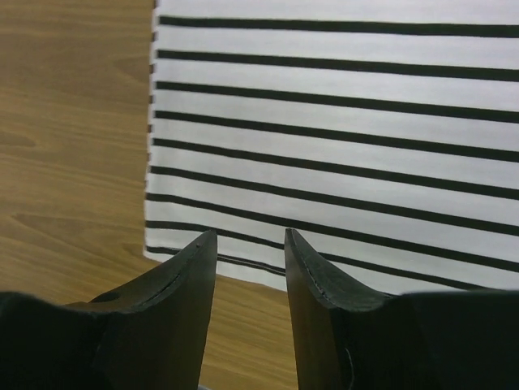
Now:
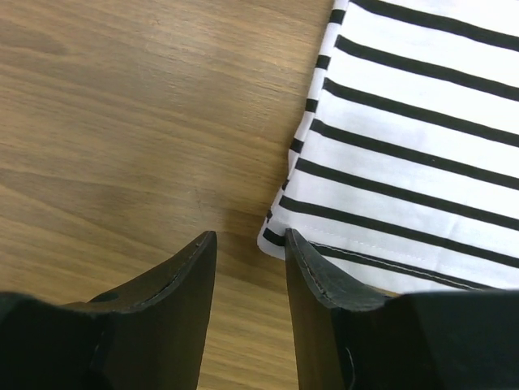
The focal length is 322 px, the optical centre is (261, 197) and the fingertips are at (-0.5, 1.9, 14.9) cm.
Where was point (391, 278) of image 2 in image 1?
[243, 271]
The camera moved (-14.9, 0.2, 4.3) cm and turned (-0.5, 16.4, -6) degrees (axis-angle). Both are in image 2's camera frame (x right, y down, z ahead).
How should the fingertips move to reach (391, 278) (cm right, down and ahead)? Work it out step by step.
In image 1: (243, 271)
Lens distortion: small
Corrected for the turn = (243, 271) rotated by (0.5, -16.4, 6) degrees = (138, 265)
Shift in x = 138 - 391 = -253 px
Pixels from centre = 138 - 261 = -123 px
Depth = (focal length * move right - pixels from centre * move ahead) / shift = (322 * (-14.9) - (-123) * 4.3) / (-253) = (-4797.8 - (-528.9)) / (-253) = -4268.9 / (-253) = 16.9 cm
Right of the camera = (x - centre x) * depth / focal length = (391 - 261) * 16.9 / 322 = 6.8 cm
Down from the camera = (y - centre y) * depth / focal length = (278 - 197) * 16.9 / 322 = 4.3 cm
From the fingertips = (right, down, depth) - fingertips = (6.8, 4.3, 16.9) - (-0.5, 1.9, 14.9) = (7.3, 2.4, 2.0) cm
Between the fingers? no
